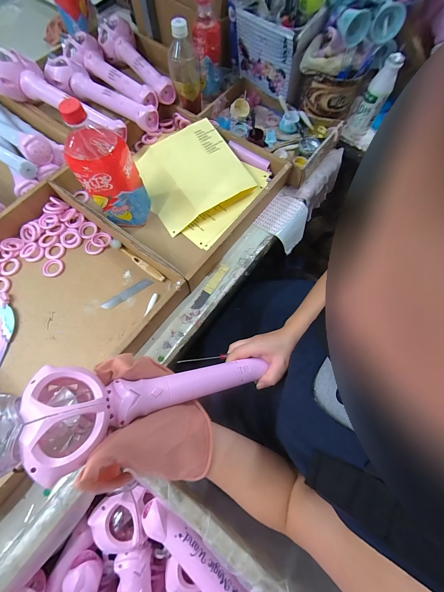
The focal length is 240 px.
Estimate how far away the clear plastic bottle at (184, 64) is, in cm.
53.8
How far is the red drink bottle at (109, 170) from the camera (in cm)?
42.6
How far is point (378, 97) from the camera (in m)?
0.541
